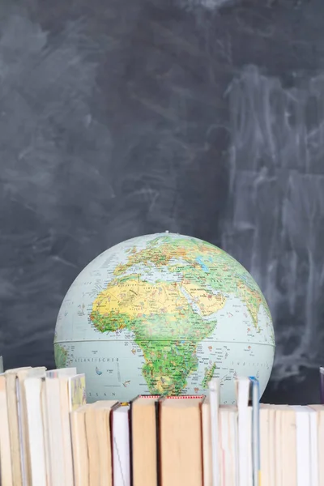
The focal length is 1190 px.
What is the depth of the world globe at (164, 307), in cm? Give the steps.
Edge pixels: (55, 324), (272, 324)
Real span ~ 25.6 cm
Span in pixels = 272 - 55 = 217 px
Distance from the camera = focal length * real span / span in pixels = 1190 * 25.6 / 217 = 140.4 cm
